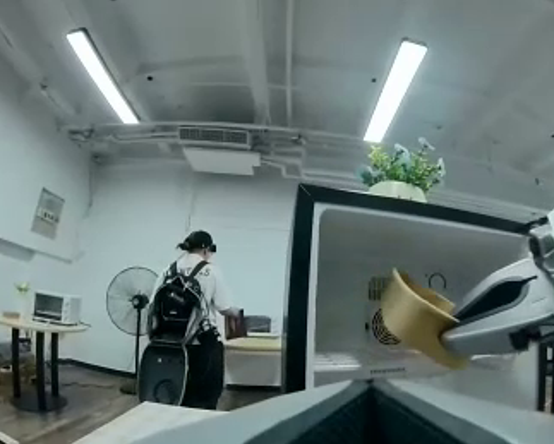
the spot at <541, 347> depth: 23.1 cm
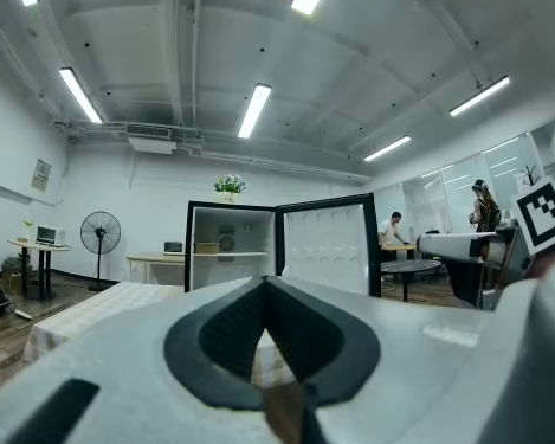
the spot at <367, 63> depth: 211.6 cm
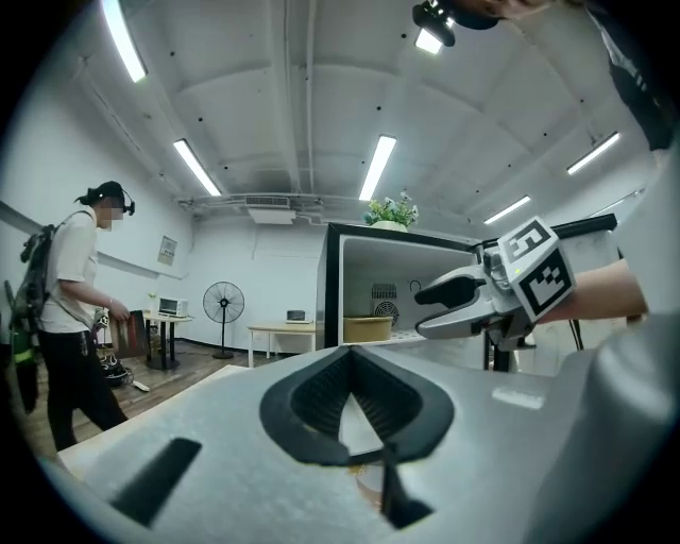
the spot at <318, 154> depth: 242.7 cm
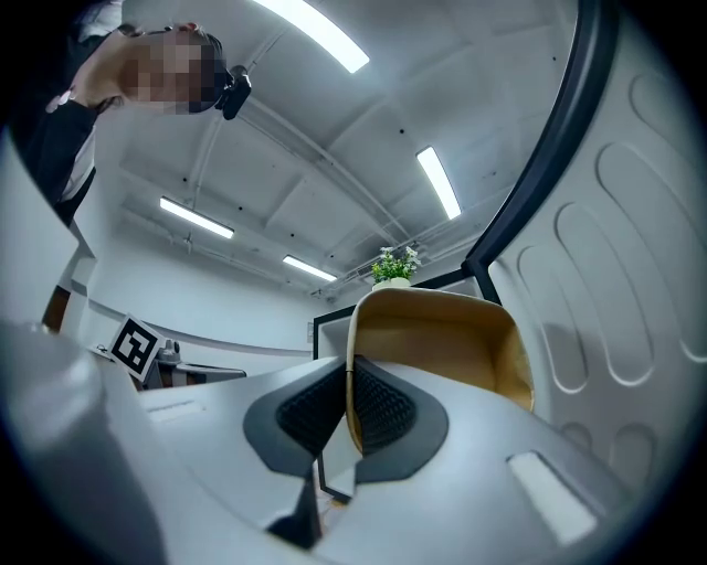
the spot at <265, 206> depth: 250.6 cm
